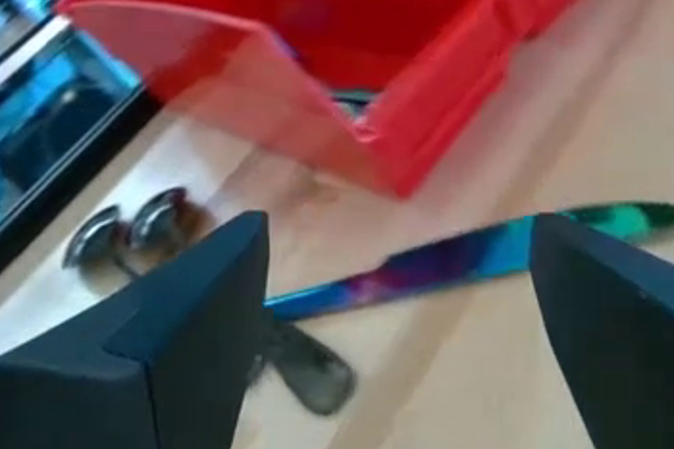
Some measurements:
Query: can u tell if the loose knife at (480, 263) is left or right of gripper
Result: Right.
Query: Determine if the end effector, advanced 240 mm along its pointing direction, would still be short of the loose knife at (480, 263). Return a boolean.
Result: False
Query: Measure how far the loose knife at (480, 263) sits above or below the gripper's centerline in the wrist view. Measure in mm.
Result: 61 mm down.
